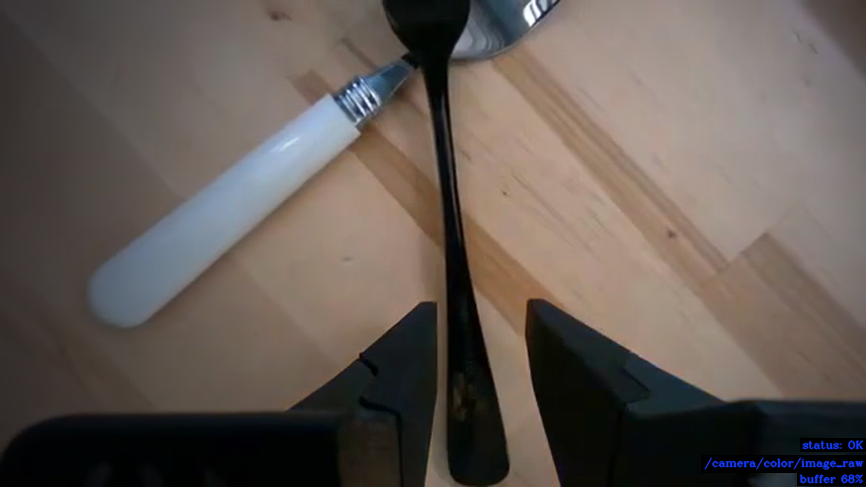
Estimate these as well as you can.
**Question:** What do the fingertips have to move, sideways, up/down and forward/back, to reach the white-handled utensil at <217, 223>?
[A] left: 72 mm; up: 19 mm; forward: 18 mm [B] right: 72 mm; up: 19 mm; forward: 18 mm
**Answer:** [A]

